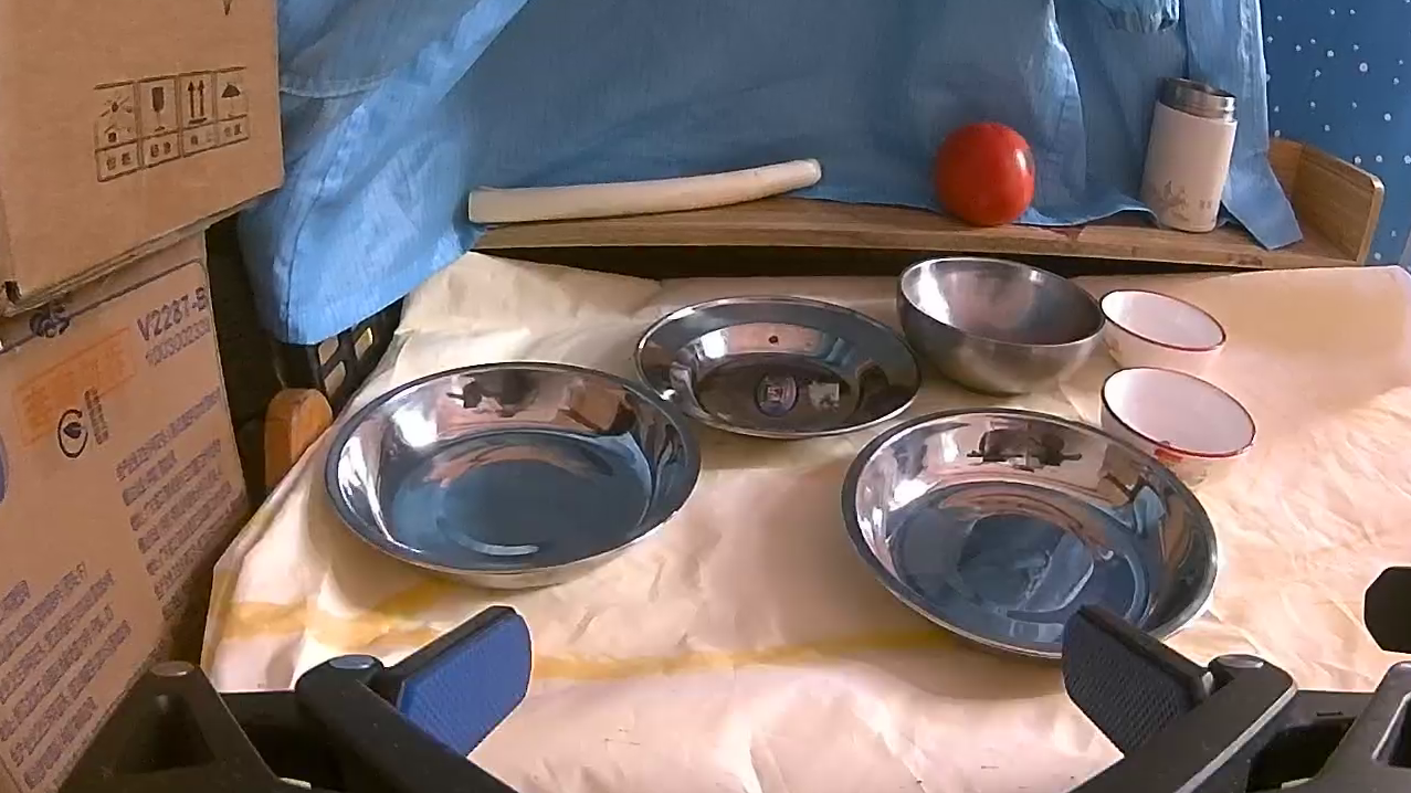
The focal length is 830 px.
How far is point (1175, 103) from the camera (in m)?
0.547
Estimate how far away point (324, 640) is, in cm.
25.6
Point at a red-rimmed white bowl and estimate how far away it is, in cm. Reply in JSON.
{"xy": [1188, 424], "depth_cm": 43.7}
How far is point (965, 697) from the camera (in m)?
0.283
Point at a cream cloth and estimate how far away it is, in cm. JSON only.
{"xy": [728, 678], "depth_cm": 28.2}
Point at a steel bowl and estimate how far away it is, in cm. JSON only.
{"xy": [507, 474], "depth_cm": 37.1}
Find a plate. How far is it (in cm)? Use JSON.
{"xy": [746, 365], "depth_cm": 50.1}
